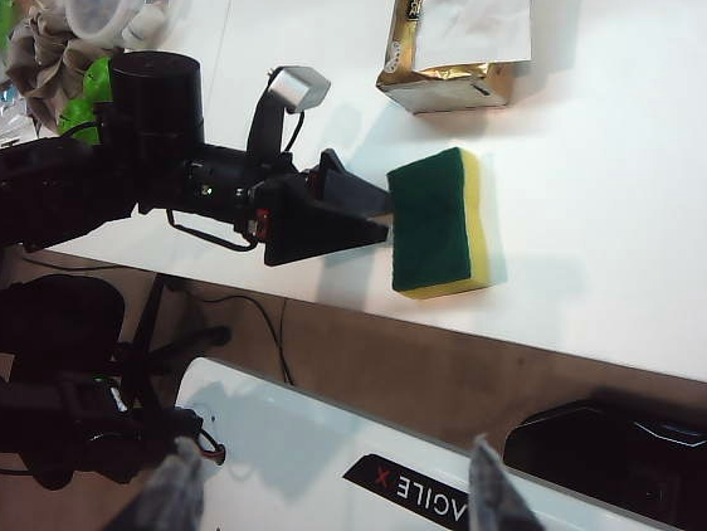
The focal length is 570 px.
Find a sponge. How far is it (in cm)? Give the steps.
Position in the image: (439, 242)
Edge pixels: (429, 157), (442, 295)
Span in the image = sqrt((442 - 429)^2 + (295 - 157)^2) = 139 px
Physical span: about 10.7 cm
Distance from the camera = focal length * physical span / span in the image = 570 * 10.7 / 139 = 43.9 cm
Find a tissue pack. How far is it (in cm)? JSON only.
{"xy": [464, 84], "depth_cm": 42.1}
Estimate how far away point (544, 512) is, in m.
0.37
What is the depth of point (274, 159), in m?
0.45
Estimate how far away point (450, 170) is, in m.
0.43
